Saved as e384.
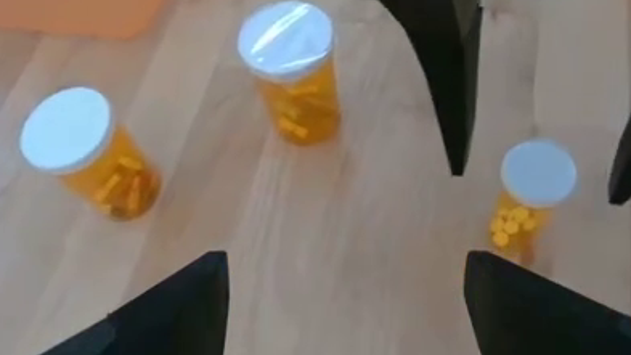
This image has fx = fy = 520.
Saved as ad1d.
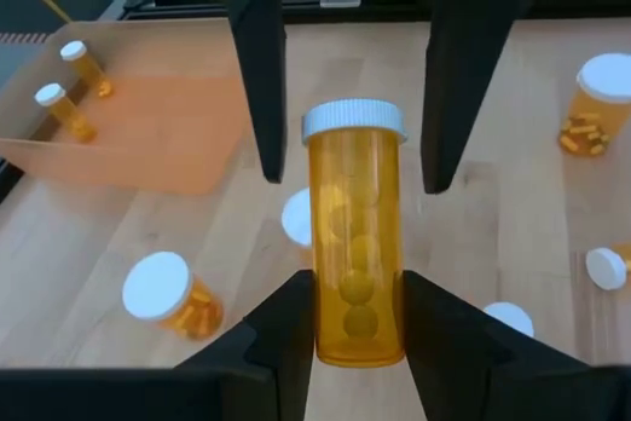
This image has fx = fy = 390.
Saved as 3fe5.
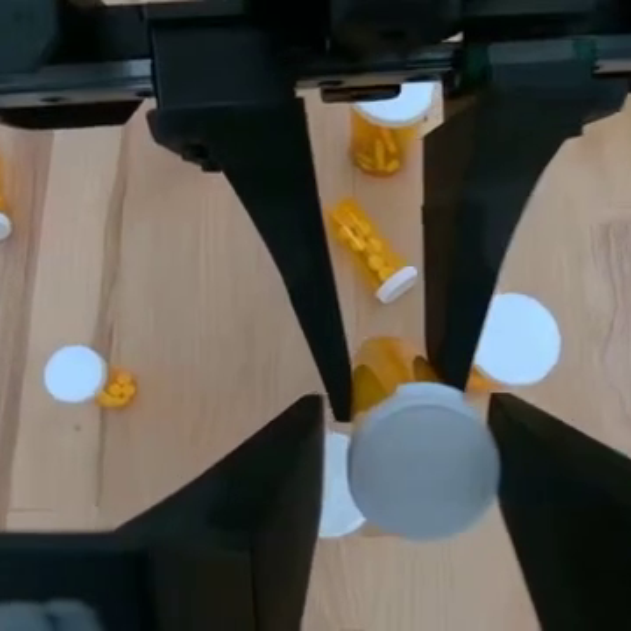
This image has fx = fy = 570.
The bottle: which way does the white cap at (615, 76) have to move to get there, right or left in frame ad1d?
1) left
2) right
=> 1) left
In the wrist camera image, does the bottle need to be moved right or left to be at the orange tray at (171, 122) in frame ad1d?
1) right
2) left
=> 2) left
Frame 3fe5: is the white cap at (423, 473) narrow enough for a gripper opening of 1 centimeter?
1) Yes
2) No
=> 2) No
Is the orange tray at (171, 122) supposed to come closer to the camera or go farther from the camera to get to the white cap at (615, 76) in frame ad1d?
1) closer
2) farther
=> 1) closer
